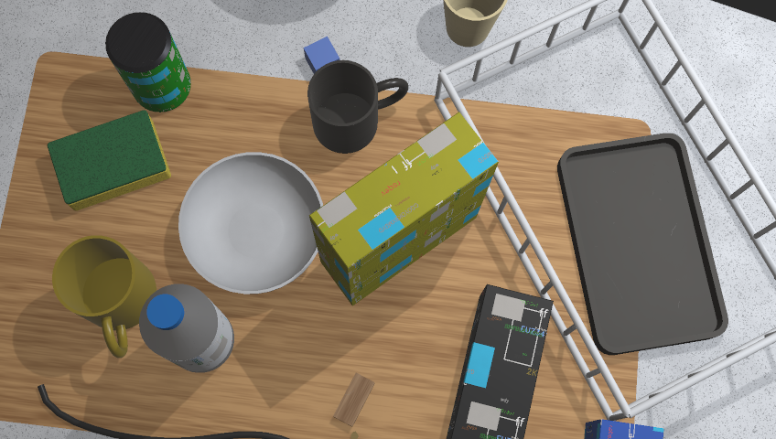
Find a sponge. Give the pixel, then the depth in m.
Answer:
[109, 160], 1.073 m

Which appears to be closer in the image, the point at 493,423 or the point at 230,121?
the point at 493,423

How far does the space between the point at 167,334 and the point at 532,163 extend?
0.448 m

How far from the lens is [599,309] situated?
1072 millimetres

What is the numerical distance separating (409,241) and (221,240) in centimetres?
23.5

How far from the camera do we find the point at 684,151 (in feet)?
3.602

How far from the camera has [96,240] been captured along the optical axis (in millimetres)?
996

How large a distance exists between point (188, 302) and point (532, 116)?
447 millimetres

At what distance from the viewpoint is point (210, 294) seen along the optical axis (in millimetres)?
1074

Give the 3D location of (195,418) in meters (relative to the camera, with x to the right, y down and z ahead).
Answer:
(-0.199, 0.206, 1.042)

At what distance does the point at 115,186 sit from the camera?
1066 mm

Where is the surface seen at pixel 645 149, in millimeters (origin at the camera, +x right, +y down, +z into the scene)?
(285, -77, 1117)

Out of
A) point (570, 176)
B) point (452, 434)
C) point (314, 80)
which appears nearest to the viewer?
point (452, 434)

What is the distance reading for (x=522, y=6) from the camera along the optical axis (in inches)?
45.67

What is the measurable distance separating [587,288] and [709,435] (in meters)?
0.196

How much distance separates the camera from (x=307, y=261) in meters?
1.052

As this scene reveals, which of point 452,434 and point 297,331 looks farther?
point 297,331

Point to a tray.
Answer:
[641, 244]

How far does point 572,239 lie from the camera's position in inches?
42.94
